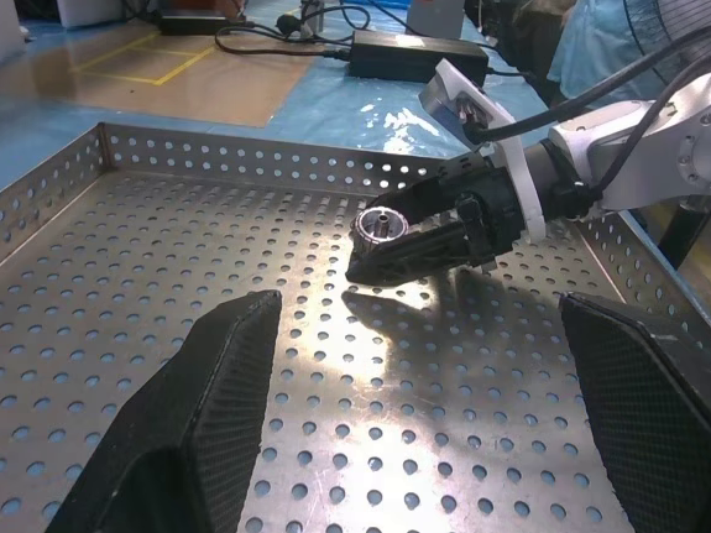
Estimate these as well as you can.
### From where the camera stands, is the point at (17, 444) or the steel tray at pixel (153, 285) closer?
Between the point at (17, 444) and the steel tray at pixel (153, 285), the one more in the foreground is the point at (17, 444).

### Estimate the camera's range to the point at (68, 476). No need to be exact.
The distance between the lens and the point at (68, 476) is 183 mm.

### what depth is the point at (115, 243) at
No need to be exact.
Looking through the camera, the point at (115, 243) is about 311 mm away.

